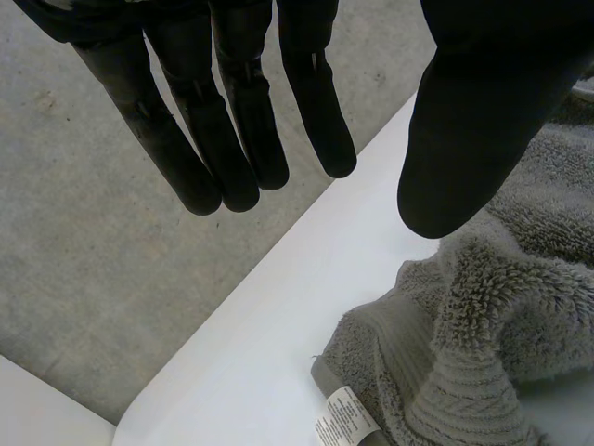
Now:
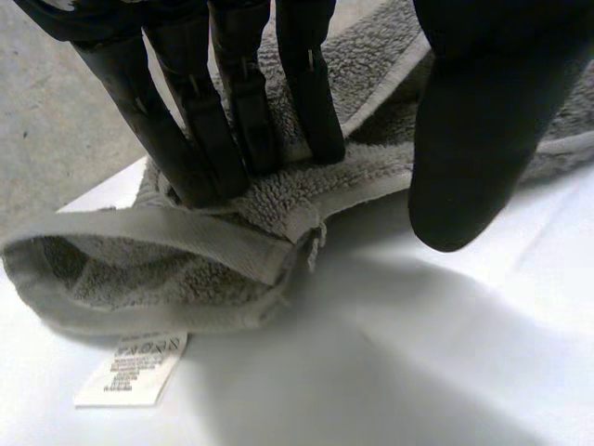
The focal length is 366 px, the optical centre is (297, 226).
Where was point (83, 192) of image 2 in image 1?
[260, 259]
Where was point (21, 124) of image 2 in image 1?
[215, 219]
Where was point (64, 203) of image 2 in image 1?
[249, 271]
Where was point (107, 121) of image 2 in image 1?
[267, 200]
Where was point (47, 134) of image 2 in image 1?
[231, 221]
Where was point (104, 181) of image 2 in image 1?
[273, 247]
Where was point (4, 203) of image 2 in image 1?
[212, 278]
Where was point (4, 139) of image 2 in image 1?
[206, 232]
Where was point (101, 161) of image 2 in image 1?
[268, 231]
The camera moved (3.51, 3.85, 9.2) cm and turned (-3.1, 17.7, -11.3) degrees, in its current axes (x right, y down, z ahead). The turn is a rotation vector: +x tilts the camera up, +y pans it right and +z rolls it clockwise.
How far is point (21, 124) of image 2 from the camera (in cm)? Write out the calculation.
In image 1: (215, 219)
Lens distortion: small
With the camera's turn undone = (215, 219) rotated by (3.1, -17.7, 11.3) degrees = (89, 167)
Disparity in x = 89 - 21 = 68 px
Pixels from centre = 89 - 297 = -208 px
Depth = (focal length * move right - pixels from centre * move ahead) / disparity = (366 * 3.51 - (-208) * 9.2) / 68 = (1284.66 - (-1913.6)) / 68 = 3198.26 / 68 = 47.0 cm
